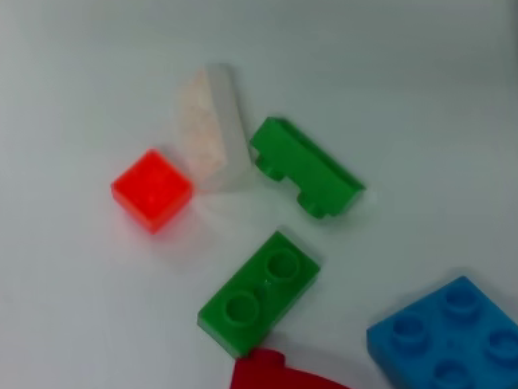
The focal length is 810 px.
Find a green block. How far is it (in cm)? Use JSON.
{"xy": [259, 291], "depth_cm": 21.0}
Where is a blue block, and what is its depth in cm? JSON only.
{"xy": [458, 356], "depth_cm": 19.9}
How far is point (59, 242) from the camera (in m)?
0.221
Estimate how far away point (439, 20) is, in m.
0.258
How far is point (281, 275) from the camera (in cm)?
21.2
